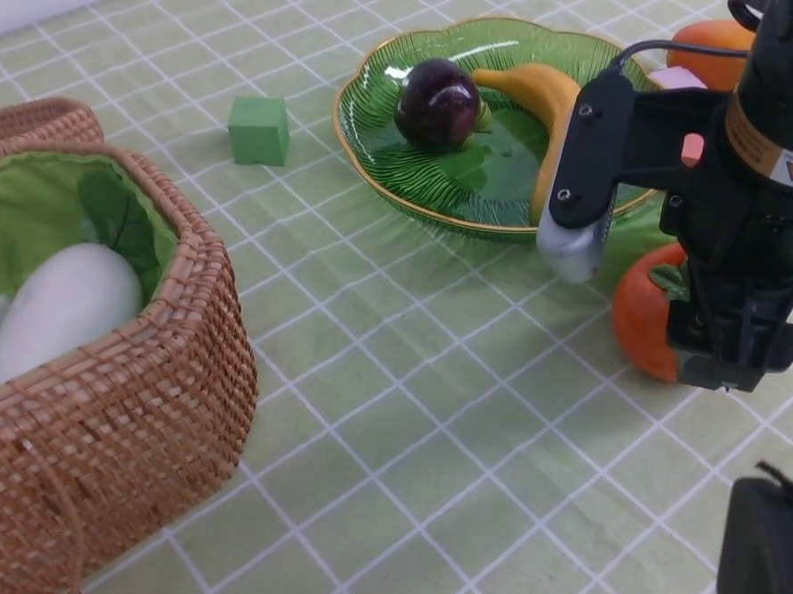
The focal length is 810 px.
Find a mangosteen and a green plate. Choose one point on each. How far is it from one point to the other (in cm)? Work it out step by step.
Mangosteen: at (438, 102), depth: about 58.0 cm
Green plate: at (358, 152), depth: about 59.1 cm
Offset in the image plane: about 6.8 cm
Depth offset = 59.1 - 58.0 = 1.1 cm
Distance = sqrt(offset in the image plane^2 + depth offset^2) = sqrt(6.8^2 + 1.1^2) = 6.9 cm
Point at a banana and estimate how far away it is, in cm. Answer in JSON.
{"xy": [549, 98], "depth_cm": 59.1}
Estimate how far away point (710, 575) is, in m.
0.402
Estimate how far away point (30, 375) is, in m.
0.296
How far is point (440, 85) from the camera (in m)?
0.578
